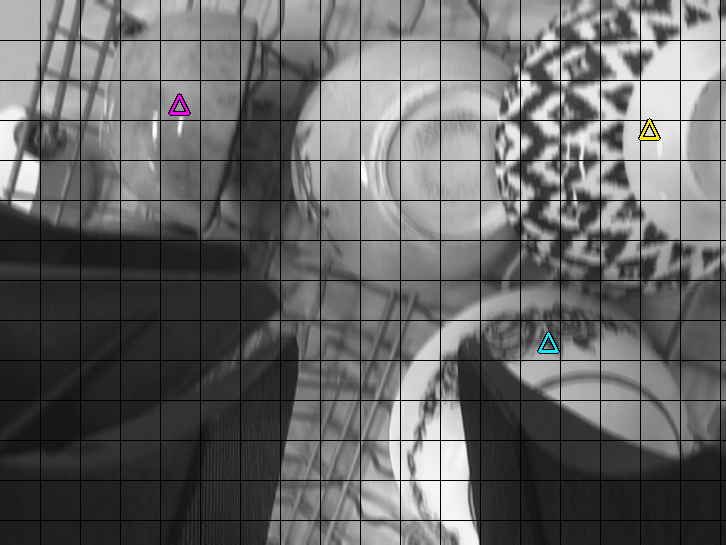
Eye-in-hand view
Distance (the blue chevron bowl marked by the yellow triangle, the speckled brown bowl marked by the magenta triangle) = 0.215 m
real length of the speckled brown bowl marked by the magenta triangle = 0.107 m
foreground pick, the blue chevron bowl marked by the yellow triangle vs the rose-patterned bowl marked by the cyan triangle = the blue chevron bowl
